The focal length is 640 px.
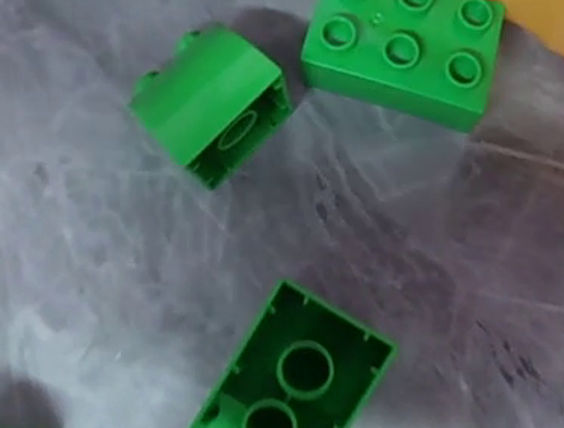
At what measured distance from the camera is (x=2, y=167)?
180 millimetres

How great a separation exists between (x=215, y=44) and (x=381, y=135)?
0.05 meters

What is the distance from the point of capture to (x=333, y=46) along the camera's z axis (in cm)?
15.1

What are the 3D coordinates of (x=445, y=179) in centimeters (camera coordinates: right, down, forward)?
(4.4, -0.9, 16.7)

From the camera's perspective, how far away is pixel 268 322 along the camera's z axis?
0.15 m

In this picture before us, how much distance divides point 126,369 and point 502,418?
10.3 cm

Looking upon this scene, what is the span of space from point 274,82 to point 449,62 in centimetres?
4.3

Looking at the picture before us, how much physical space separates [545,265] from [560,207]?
16 mm

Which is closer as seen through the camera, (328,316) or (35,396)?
(328,316)

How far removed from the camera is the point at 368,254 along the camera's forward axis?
0.17m

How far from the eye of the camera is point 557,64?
168 mm

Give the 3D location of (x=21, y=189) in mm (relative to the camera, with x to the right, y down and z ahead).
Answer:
(-76, -7, 178)

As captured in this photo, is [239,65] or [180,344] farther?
[180,344]

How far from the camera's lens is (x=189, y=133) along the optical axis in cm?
14.3

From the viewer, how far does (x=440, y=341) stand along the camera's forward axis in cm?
16.1

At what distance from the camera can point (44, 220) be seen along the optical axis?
17.6 centimetres

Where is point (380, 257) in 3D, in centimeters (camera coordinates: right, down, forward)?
(2.6, 1.1, 16.6)

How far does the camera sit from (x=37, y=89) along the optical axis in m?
0.18

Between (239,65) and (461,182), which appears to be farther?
(461,182)

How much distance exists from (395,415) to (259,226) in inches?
2.43

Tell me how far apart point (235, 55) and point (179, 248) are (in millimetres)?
55
